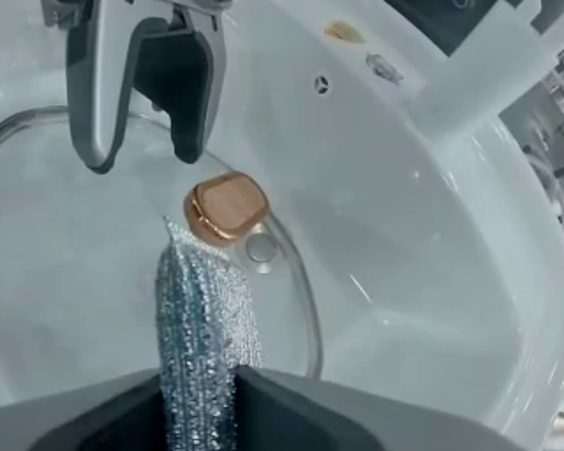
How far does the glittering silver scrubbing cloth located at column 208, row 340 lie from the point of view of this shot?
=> The glittering silver scrubbing cloth located at column 208, row 340 sits about 8.1cm away.
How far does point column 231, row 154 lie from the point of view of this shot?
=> Point column 231, row 154 sits about 33.6cm away.
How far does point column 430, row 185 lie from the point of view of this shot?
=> Point column 430, row 185 sits about 22.4cm away.
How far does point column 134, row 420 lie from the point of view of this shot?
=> Point column 134, row 420 sits about 5.7cm away.
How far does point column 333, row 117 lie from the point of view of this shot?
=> Point column 333, row 117 sits about 26.4cm away.
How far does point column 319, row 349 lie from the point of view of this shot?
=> Point column 319, row 349 sits about 27.7cm away.
